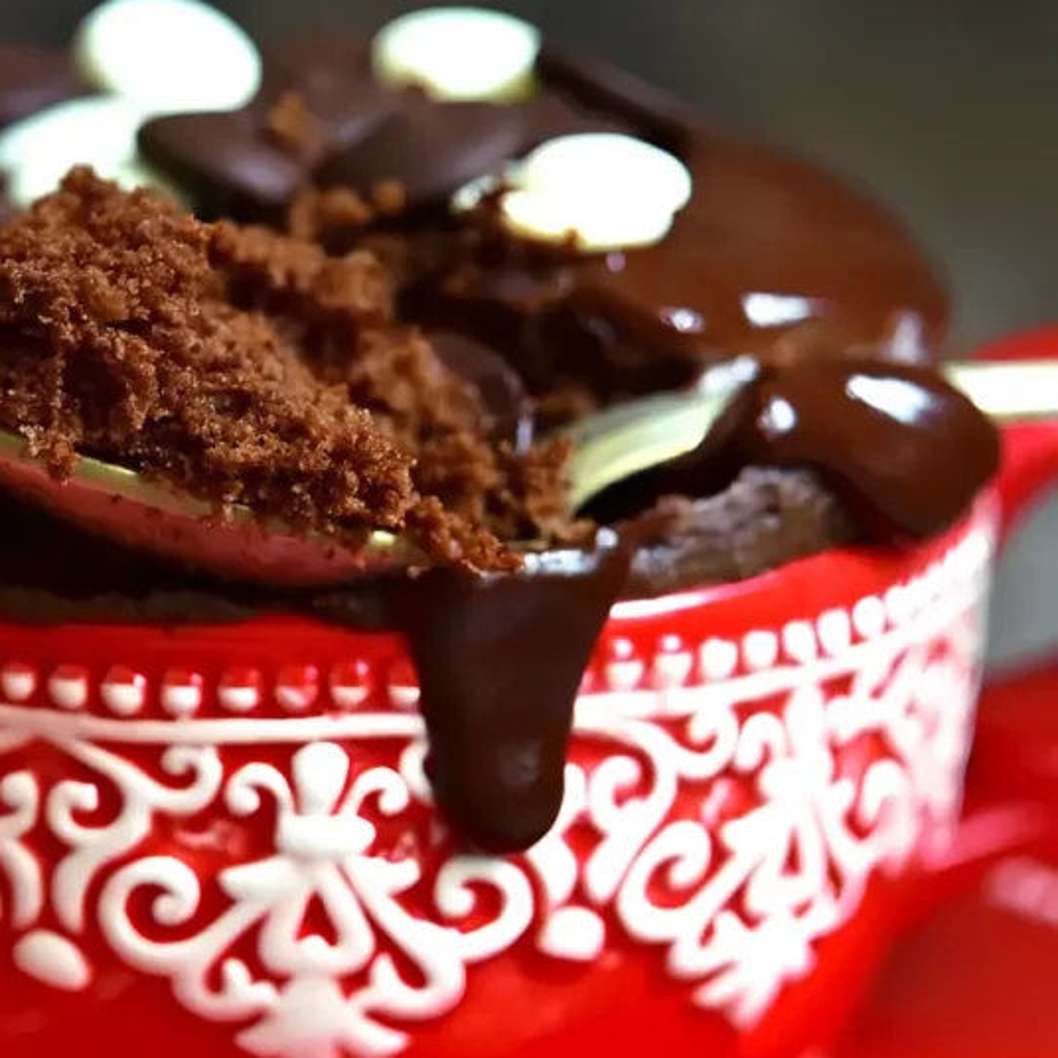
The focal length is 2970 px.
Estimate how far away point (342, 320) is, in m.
0.200
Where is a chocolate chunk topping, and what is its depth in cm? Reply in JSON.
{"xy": [431, 151], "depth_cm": 21.0}
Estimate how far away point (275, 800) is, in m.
0.188
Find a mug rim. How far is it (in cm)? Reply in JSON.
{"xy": [628, 614], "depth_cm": 18.8}
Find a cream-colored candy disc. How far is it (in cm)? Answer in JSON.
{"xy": [585, 220], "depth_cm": 20.5}
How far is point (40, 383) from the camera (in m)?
0.175
